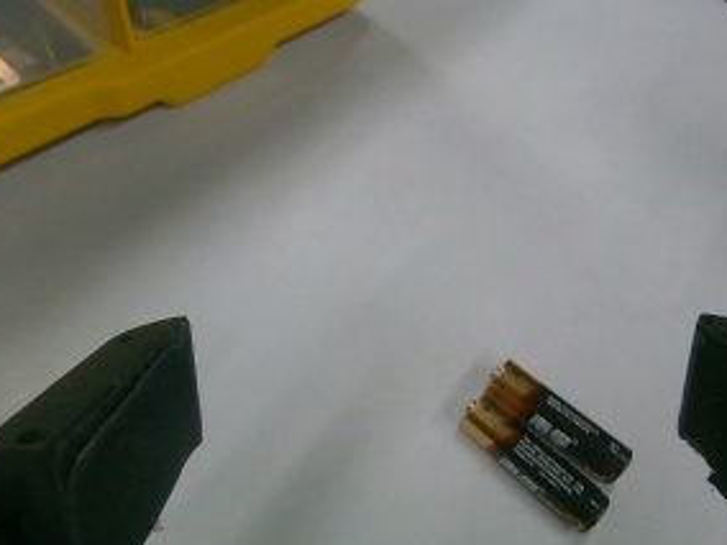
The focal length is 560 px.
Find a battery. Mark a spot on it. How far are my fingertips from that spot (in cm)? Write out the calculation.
Where the fingertips would meet: pixel (431, 344), depth ≈ 11.4 cm
Battery: pixel (533, 405), depth ≈ 18.1 cm
Forward = object depth - fingertip depth = 18.1 - 11.4 = 6.7 cm
Right of the fingertips ≈ 3.9 cm
Down from the fingertips ≈ 2.4 cm
Straight-line distance = sqrt(forward^2 + right^2 + down^2) = sqrt(6.7^2 + 3.9^2 + 2.4^2) = 8.1 cm
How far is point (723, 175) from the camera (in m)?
0.28
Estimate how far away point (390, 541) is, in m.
0.16
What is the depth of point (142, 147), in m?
0.22
